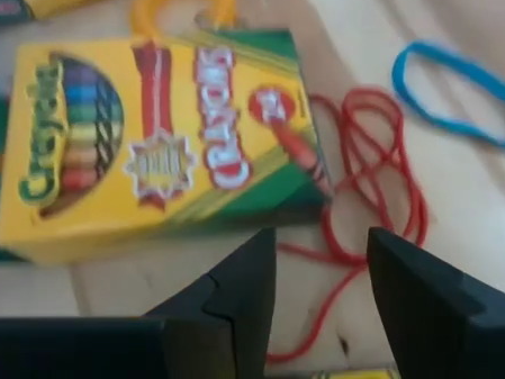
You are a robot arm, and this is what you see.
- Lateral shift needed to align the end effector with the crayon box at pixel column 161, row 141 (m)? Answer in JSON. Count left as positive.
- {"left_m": 0.052}
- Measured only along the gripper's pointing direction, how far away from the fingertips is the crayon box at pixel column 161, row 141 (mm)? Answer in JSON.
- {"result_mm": 17}
